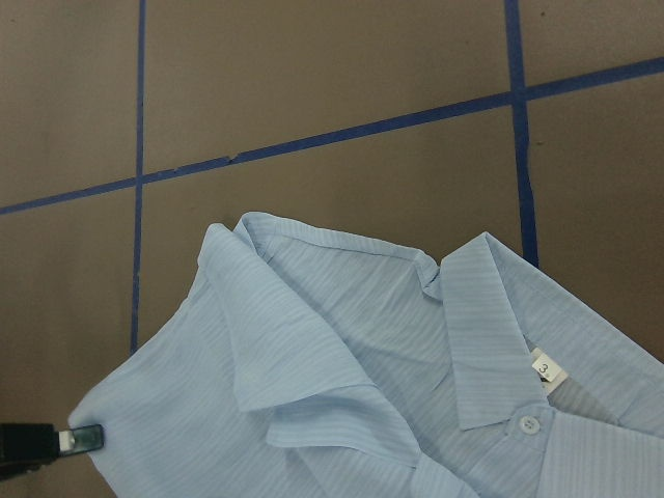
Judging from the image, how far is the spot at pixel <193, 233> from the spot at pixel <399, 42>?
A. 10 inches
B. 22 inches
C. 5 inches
A
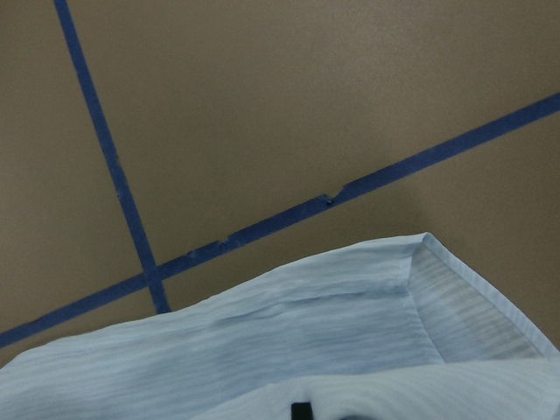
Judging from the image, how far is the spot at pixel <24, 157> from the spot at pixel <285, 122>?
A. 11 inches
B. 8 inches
B
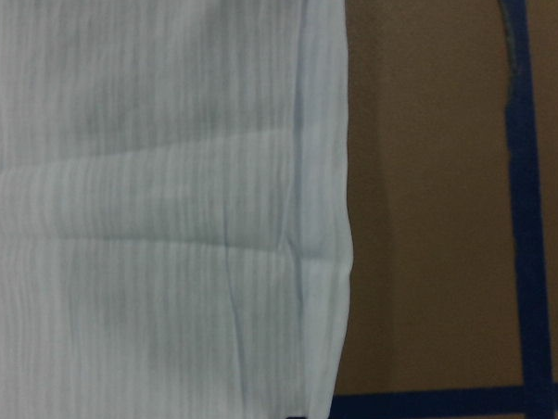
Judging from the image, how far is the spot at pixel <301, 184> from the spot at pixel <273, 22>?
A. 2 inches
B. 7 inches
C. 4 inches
A
